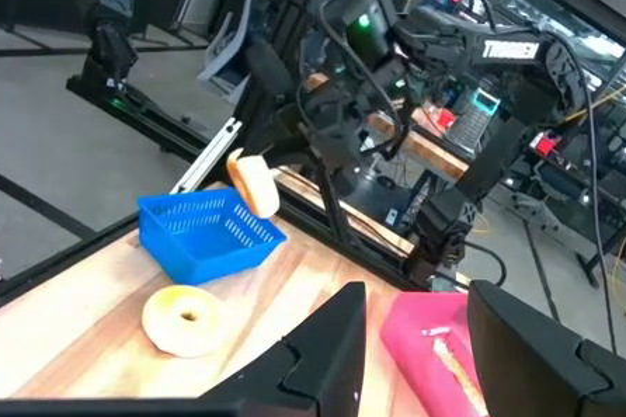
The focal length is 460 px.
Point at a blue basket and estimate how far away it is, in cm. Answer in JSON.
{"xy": [207, 239], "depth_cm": 61.1}
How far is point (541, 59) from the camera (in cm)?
56.9
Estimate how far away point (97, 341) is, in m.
0.413
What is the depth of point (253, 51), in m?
0.442
